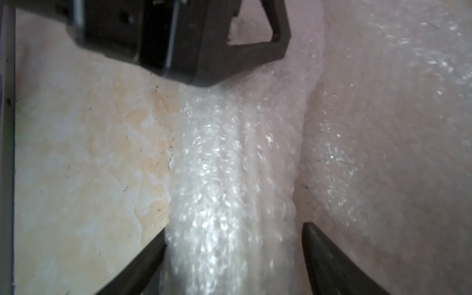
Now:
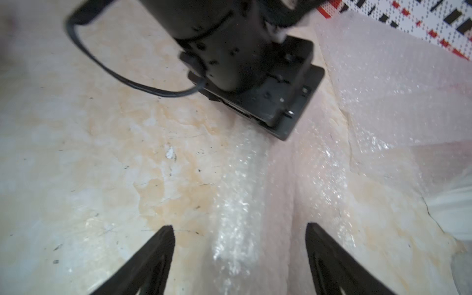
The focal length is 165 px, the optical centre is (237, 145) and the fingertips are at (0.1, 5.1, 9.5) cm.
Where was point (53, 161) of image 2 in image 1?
[61, 191]
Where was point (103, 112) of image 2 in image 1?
[101, 122]
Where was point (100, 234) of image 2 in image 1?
[104, 278]
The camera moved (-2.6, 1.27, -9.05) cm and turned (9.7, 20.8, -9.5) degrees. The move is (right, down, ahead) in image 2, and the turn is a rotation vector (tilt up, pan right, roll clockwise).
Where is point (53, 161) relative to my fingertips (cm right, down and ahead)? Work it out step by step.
Match in image 1: (61, 191)
Lens distortion: small
Without the rotation = (61, 191) rotated by (-9.7, -20.8, 9.5) degrees = (-214, 211)
Disparity in x = -214 - 53 = -267 px
Pixels from centre = -214 - 237 = -451 px
Depth = (focal length * move right - pixels from centre * move ahead) / disparity = (165 * (-2.6) - (-451) * (-9.05)) / (-267) = (-429 - 4081.55) / (-267) = -4510.55 / (-267) = 16.9 cm
Right of the camera = (x - centre x) * depth / focal length = (53 - 237) * 16.9 / 165 = -18.8 cm
Down from the camera = (y - centre y) * depth / focal length = (161 - 145) * 16.9 / 165 = 1.6 cm
From the fingertips = (right, down, depth) - fingertips = (-18.8, 1.6, 16.9) - (0.1, 5.1, 9.5) = (-18.9, -3.5, 7.4) cm
Would the fingertips close on that exact spot? no
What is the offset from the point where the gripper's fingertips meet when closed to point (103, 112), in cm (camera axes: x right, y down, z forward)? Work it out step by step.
Match in image 1: (101, 122)
Lens distortion: small
Without the rotation = (101, 122) rotated by (-9.7, -20.8, 9.5) degrees = (-36, 106)
Disparity in x = -36 - 103 = -139 px
Pixels from centre = -36 - 237 = -273 px
Depth = (focal length * move right - pixels from centre * move ahead) / disparity = (165 * (-2.6) - (-273) * (-9.05)) / (-139) = (-429 - 2470.65) / (-139) = -2899.65 / (-139) = 20.9 cm
Right of the camera ≈ -17.0 cm
Down from the camera ≈ -3.9 cm
From the fingertips = (right, down, depth) - fingertips = (-17.0, -3.9, 20.9) - (0.1, 5.1, 9.5) = (-17.1, -9.0, 11.4) cm
Would the fingertips close on that exact spot? no
